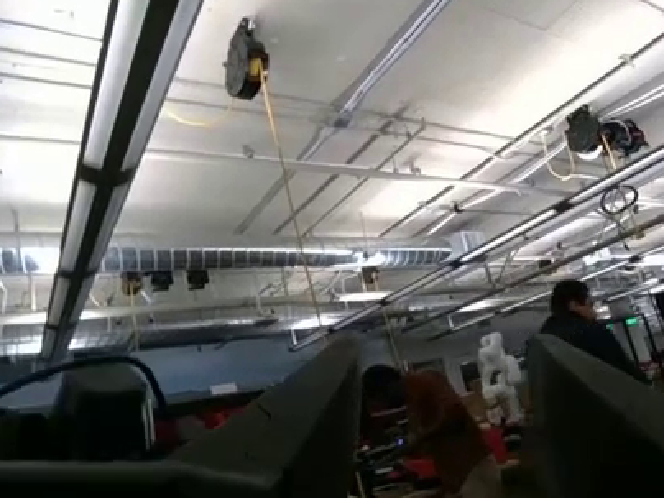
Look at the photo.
Prompt: Pick the nearer of the surface at x=342, y=306 and the surface at x=365, y=92. Return JSON.
Response: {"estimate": "surface at x=365, y=92"}

Prompt: How far off is the surface at x=260, y=268 from whoever took this picture, in m? Return JSON.
Response: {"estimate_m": 4.39}

Prompt: Work out how far the surface at x=316, y=324 is from the surface at x=365, y=92. (in m) Return JSON.
Response: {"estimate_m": 2.67}

Prompt: Which is further into the scene, the surface at x=175, y=263 or the surface at x=316, y=324? Return JSON.
Response: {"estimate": "surface at x=316, y=324"}

Prompt: need distance the surface at x=342, y=306 to the surface at x=260, y=268
(in m) Return JSON.
Response: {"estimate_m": 0.92}

Prompt: How long would a straight line from the surface at x=523, y=433 to the surface at x=175, y=263 be, in m? Return JSON.
Response: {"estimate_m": 2.42}

Prompt: Please identify which of the surface at x=523, y=433 and the surface at x=99, y=166 is nearest the camera. Return JSON.
Response: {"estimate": "surface at x=99, y=166"}

